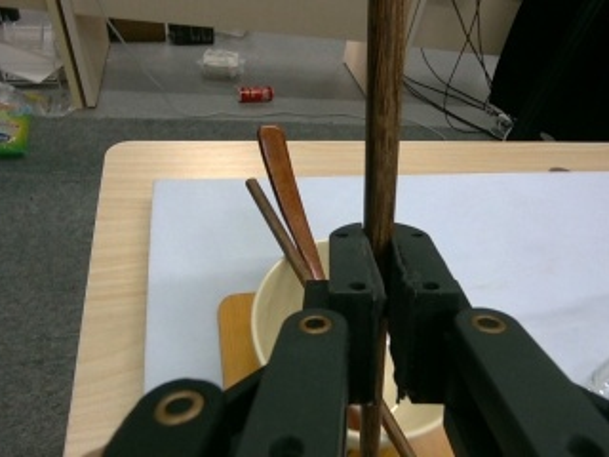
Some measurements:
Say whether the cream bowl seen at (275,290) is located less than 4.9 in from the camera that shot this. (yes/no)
no
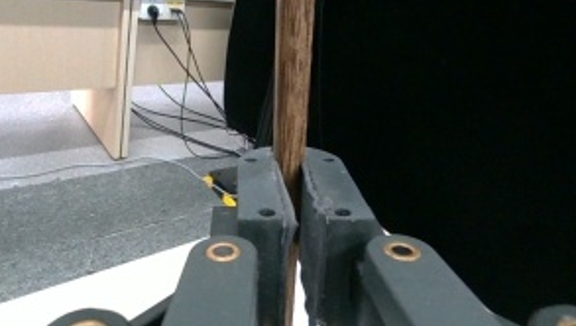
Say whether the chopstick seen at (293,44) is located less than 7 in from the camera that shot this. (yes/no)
yes
